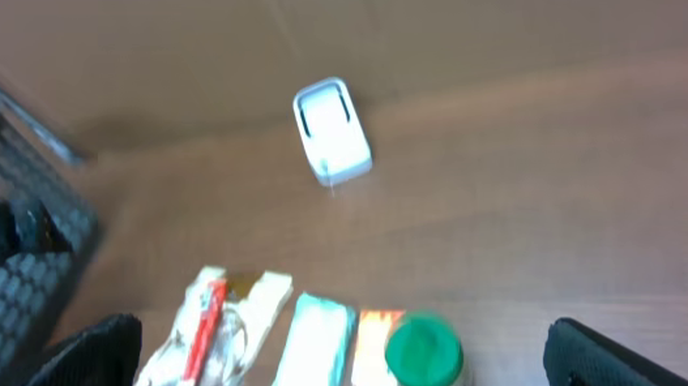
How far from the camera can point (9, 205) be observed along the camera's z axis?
0.476 m

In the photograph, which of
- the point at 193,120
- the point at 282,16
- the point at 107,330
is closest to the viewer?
the point at 107,330

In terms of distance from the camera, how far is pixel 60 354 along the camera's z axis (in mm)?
72

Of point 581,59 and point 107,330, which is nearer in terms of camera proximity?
point 107,330

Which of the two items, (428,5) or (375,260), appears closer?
(375,260)

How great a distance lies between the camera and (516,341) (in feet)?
1.370

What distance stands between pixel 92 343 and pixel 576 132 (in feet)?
1.949

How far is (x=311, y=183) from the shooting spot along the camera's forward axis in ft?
2.195

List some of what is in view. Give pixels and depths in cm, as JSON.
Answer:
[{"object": "teal packet", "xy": [310, 360], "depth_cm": 45.6}, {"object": "scanner", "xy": [330, 131], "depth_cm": 62.4}, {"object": "jar", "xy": [424, 356], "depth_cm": 35.9}, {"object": "snack bag", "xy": [213, 333], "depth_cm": 51.6}]

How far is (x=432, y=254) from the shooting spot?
51.0 centimetres

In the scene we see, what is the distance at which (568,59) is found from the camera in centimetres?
61.6

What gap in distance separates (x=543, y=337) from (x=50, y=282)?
2.284 feet

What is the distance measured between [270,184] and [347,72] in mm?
227

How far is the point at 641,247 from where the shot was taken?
429 millimetres

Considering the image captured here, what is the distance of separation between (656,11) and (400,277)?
0.481 metres

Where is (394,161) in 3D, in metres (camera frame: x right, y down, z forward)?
(0.076, -0.048, 0.632)

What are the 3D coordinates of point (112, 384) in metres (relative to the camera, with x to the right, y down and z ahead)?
(-0.047, 0.039, 0.086)

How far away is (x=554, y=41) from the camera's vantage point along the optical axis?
1.962 ft
